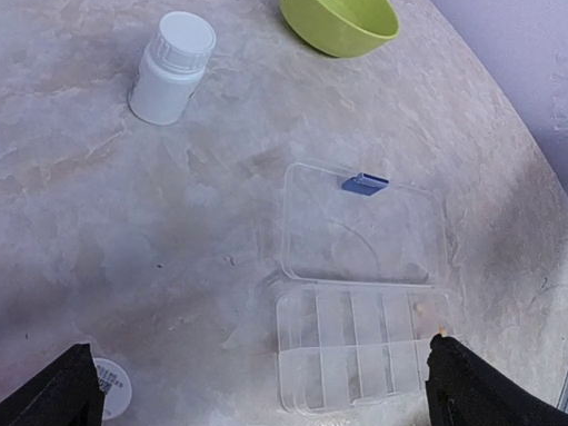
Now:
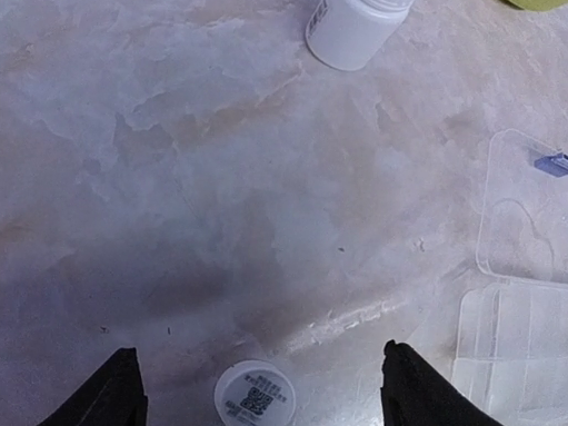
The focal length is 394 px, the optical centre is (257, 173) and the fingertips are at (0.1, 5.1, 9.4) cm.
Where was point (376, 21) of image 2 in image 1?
[175, 83]
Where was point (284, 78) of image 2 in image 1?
[109, 134]
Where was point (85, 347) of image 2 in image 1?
out of view
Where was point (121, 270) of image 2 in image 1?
out of view
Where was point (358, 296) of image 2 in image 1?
[177, 303]
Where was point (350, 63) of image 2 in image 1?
[163, 119]
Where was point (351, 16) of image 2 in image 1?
[156, 80]
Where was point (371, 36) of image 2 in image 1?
[174, 95]
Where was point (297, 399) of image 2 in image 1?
[132, 384]
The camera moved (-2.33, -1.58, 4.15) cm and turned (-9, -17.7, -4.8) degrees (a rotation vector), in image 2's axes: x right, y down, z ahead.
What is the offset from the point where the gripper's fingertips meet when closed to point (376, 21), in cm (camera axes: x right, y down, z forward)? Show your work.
Same point in image 1: (175, 83)
Lens distortion: too large to triangulate
Depth by eye ≈ 13.6 cm
Right of the camera ≈ 4.4 cm
Down from the camera ≈ -5.7 cm
From the fingertips = (right, down, depth) − fingertips = (4.4, -5.7, 13.6) − (0.1, 5.1, 9.4) = (4.3, -10.8, 4.2) cm
Between the fingers? no
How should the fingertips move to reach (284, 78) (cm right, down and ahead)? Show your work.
Same point in image 1: (109, 134)
Lens distortion: too large to triangulate
Depth by eye ≈ 16.2 cm
Right of the camera = (x − centre x) × depth / focal length = (284 − 257) × 16.2 / 394 = 1.1 cm
Down from the camera = (y − centre y) × depth / focal length = (78 − 173) × 16.2 / 394 = -3.9 cm
From the fingertips = (right, down, depth) − fingertips = (1.1, -3.9, 16.2) − (0.1, 5.1, 9.4) = (1.0, -9.0, 6.8) cm
Between the fingers? no
